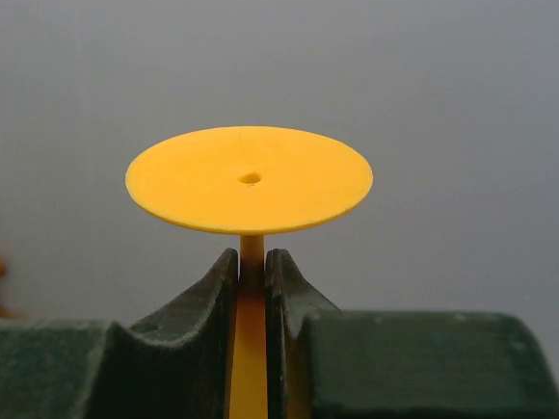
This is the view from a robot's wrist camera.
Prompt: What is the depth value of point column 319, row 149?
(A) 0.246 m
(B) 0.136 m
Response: (B)

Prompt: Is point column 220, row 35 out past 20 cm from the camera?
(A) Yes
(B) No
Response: (A)

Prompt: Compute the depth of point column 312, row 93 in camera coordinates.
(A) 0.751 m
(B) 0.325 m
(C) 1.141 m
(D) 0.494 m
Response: (D)

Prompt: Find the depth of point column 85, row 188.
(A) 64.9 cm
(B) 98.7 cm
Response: (A)

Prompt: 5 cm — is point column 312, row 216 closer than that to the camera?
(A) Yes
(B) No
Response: (B)

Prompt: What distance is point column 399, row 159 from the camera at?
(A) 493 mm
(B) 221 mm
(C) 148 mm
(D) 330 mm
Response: (A)

